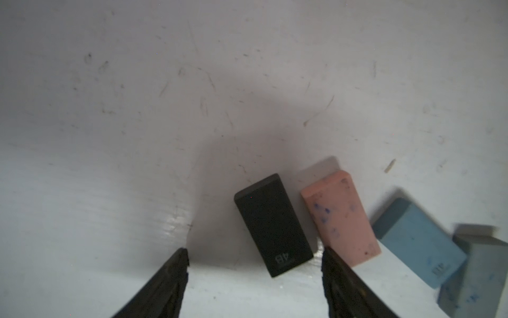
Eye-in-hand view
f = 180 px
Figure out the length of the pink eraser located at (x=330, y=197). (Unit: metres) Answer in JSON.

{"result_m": 0.046}

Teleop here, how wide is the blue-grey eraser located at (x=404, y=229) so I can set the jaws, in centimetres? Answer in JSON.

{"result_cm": 2.4}

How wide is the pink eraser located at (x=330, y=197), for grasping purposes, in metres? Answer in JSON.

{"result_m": 0.024}

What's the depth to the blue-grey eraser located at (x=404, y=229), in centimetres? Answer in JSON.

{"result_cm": 8.9}

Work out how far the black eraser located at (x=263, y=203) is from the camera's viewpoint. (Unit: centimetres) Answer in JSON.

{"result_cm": 8.5}

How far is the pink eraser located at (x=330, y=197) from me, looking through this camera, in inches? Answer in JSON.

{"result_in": 3.4}

